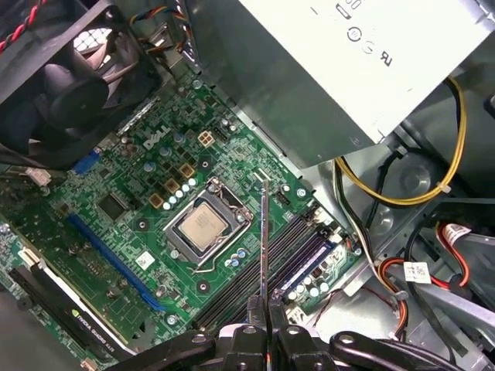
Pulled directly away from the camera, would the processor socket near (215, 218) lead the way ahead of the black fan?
Yes

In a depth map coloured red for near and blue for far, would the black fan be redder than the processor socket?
Yes

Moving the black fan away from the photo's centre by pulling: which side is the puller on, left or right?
Left

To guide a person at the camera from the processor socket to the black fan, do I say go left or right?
Left

